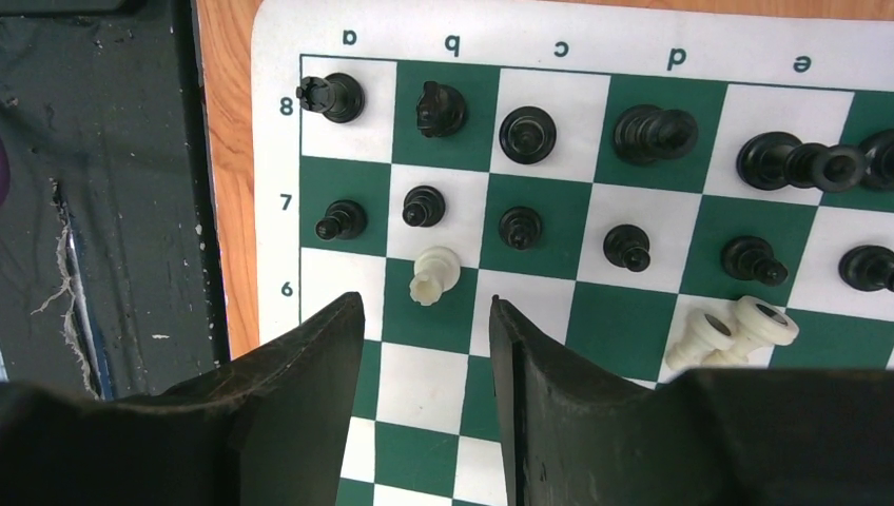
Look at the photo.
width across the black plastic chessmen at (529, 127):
2.0 cm
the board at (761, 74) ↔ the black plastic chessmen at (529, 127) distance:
7.5 cm
